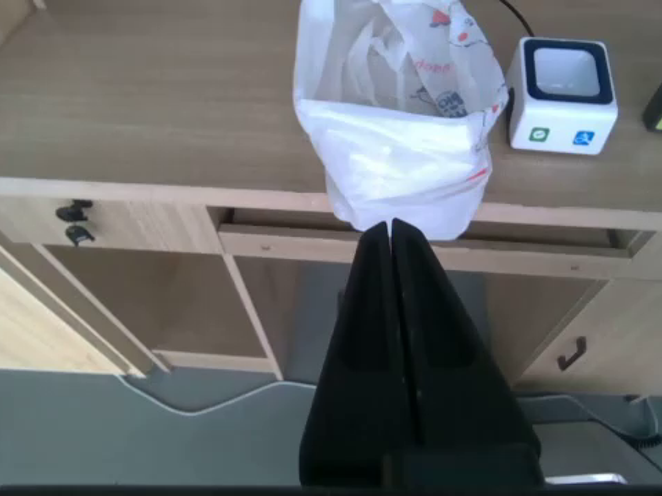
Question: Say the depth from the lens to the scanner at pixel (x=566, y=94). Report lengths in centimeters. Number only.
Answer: 42.9

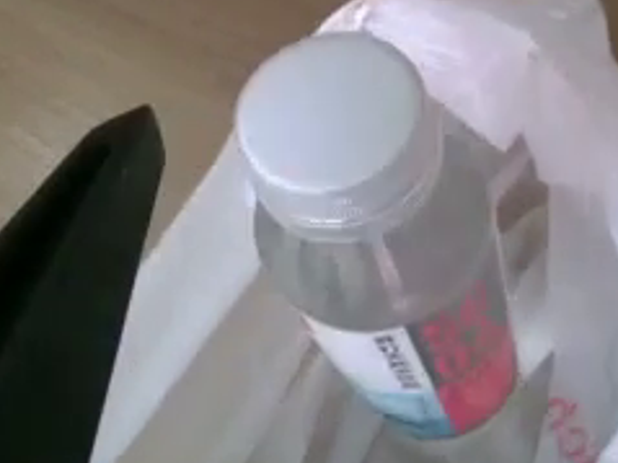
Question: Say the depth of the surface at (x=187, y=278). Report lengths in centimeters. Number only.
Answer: 31.1

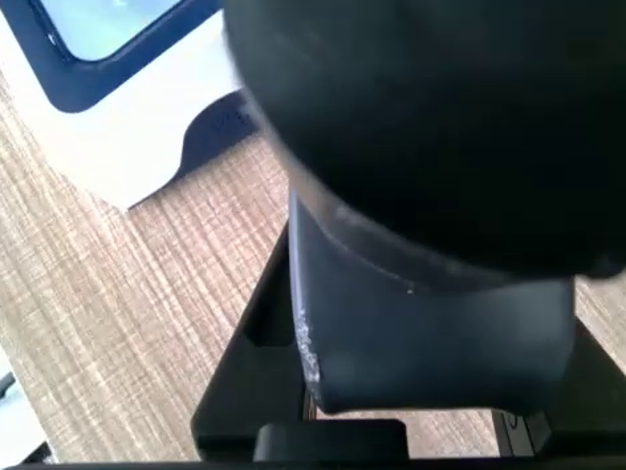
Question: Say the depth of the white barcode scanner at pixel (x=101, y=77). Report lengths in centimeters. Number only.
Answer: 12.9

